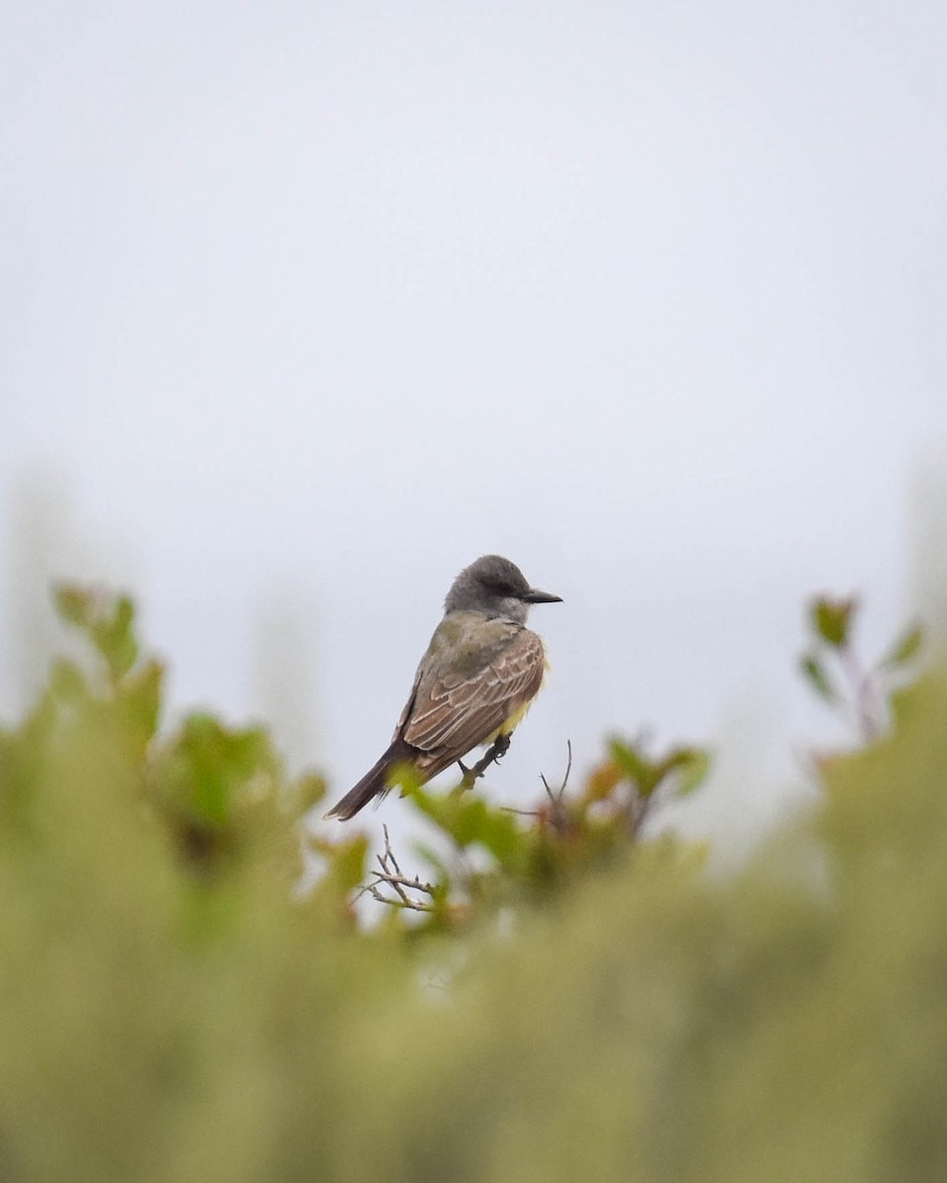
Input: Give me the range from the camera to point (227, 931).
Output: 66 cm
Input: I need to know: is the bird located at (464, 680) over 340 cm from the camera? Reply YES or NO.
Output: NO
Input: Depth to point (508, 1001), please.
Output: 65 cm
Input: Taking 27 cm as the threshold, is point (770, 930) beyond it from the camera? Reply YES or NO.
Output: YES
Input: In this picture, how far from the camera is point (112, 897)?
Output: 65 cm
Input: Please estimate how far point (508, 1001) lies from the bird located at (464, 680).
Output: 87 cm
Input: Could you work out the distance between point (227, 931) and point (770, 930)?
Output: 15 cm
